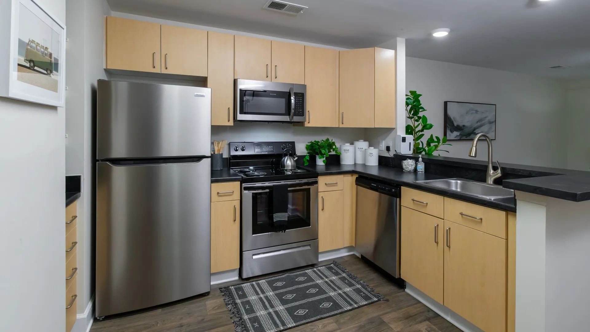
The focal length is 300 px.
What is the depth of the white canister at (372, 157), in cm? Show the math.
Edge pixels: (371, 147), (371, 165)
Physical size ≈ 20.7 cm
Apparent size = 165 - 147 = 18 px
Depth = focal length × physical size / apparent size = 300 × 20.7 / 18 = 345.0 cm
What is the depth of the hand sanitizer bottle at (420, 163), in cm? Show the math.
Edge pixels: (420, 154), (420, 172)
Physical size ≈ 17.1 cm
Apparent size = 172 - 154 = 18 px
Depth = focal length × physical size / apparent size = 300 × 17.1 / 18 = 285.0 cm
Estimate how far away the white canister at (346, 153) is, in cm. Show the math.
Edge pixels: (346, 143), (346, 164)
Physical size ≈ 24.1 cm
Apparent size = 164 - 143 = 21 px
Depth = focal length × physical size / apparent size = 300 × 24.1 / 21 = 344.3 cm
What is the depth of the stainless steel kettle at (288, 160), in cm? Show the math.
Edge pixels: (288, 148), (288, 170)
Physical size ≈ 22.0 cm
Apparent size = 170 - 148 = 22 px
Depth = focal length × physical size / apparent size = 300 × 22.0 / 22 = 300.0 cm
